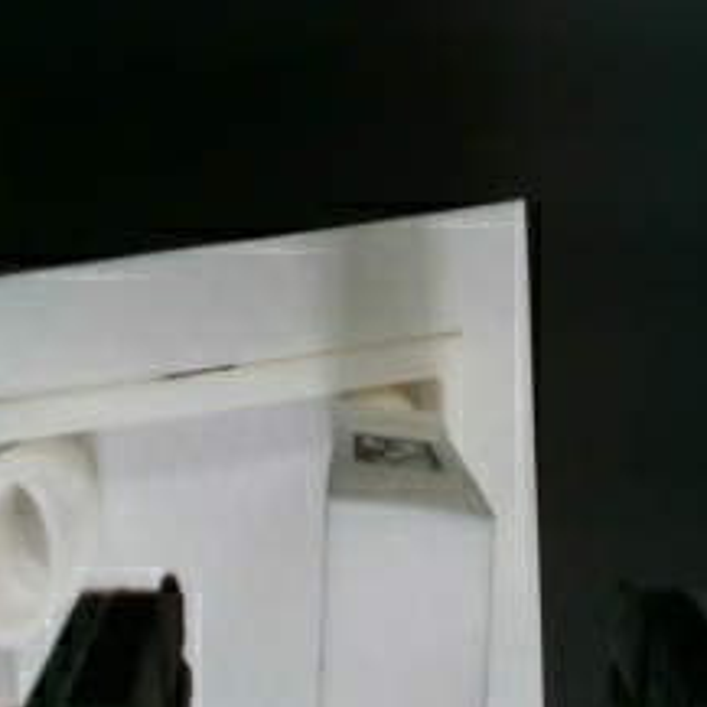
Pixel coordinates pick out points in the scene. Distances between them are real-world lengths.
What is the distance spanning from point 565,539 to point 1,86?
211mm

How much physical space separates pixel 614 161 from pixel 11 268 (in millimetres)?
206

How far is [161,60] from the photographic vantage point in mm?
174

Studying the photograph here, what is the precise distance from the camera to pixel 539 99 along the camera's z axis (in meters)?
0.17

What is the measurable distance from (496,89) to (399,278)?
0.06 meters

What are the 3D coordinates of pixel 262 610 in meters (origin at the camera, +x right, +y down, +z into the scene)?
(-0.032, 0.051, 0.182)

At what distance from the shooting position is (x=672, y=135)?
17.3cm

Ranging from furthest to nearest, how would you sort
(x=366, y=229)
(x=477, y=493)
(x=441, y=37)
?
(x=441, y=37)
(x=366, y=229)
(x=477, y=493)

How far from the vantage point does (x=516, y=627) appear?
15.3cm

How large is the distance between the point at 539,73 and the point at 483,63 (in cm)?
1.9

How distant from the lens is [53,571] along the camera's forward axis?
0.15 meters

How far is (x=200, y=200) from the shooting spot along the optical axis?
17.6 centimetres

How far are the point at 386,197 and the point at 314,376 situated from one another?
0.154ft

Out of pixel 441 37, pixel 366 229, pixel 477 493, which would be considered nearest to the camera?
pixel 477 493

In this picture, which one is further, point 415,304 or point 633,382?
point 633,382

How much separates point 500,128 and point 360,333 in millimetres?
66

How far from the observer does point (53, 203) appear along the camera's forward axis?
176 mm

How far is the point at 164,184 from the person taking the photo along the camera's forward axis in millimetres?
176

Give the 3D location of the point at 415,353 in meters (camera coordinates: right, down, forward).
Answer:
(0.018, 0.000, 0.151)

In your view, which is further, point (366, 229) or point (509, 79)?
point (509, 79)

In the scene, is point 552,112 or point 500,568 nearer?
point 500,568

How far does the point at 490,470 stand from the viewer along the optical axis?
0.496 feet

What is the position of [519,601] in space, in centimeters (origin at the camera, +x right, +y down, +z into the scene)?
(4.9, 4.1, 15.2)
